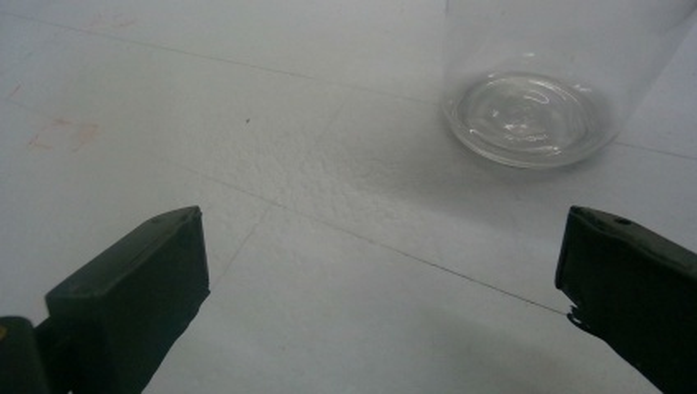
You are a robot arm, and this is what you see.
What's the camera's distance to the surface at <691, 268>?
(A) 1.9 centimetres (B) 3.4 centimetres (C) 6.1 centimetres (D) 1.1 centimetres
C
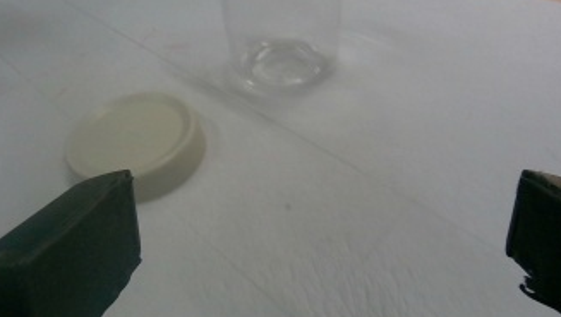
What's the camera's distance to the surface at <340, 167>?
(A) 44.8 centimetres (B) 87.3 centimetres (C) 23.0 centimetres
C
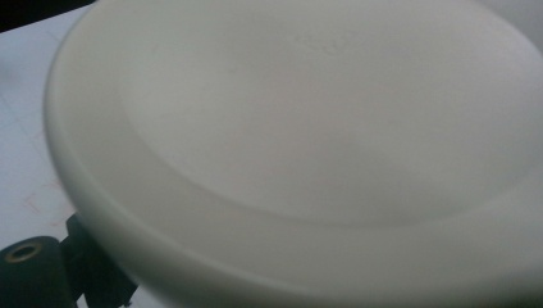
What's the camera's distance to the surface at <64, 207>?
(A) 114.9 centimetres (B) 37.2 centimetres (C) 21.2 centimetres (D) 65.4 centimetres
C
